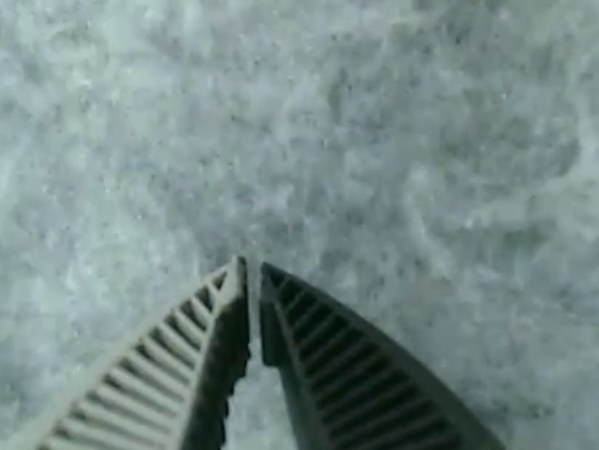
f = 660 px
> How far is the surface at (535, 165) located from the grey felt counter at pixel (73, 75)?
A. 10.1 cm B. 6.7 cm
A
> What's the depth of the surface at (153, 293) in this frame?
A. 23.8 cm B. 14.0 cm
B
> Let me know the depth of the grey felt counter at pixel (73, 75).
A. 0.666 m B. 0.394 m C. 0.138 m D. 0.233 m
C
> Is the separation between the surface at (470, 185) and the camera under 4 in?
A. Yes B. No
B
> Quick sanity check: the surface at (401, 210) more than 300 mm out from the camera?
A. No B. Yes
A
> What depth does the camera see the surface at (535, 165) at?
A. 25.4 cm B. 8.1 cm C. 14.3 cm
C
